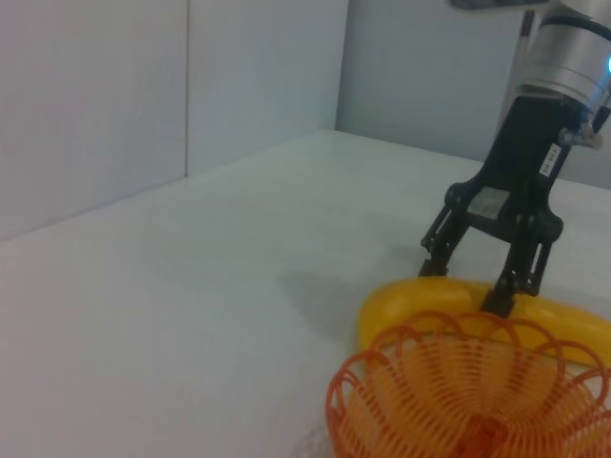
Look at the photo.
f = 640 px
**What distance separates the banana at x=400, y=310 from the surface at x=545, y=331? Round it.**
~10 cm

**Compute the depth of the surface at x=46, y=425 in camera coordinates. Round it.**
~36 cm

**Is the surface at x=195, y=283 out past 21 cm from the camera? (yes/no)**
yes

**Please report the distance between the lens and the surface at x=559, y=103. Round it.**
~44 cm

